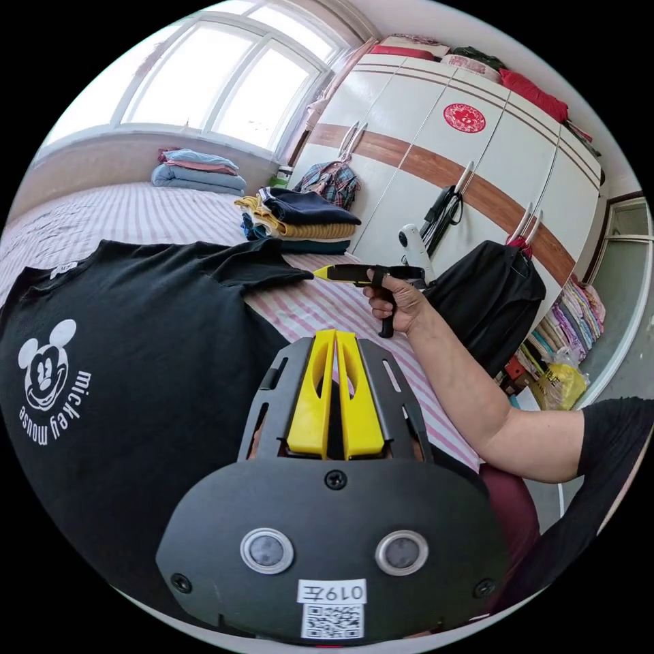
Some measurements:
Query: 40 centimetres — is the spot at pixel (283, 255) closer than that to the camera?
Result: No
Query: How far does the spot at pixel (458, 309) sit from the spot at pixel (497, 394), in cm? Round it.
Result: About 96 centimetres, straight-line.
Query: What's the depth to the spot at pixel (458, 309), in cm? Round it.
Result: The depth is 101 centimetres.
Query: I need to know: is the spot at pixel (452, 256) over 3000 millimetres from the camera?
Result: No
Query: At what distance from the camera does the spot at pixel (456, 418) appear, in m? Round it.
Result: 0.25 metres or so.
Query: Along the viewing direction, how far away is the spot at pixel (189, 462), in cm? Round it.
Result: About 10 centimetres from the camera.
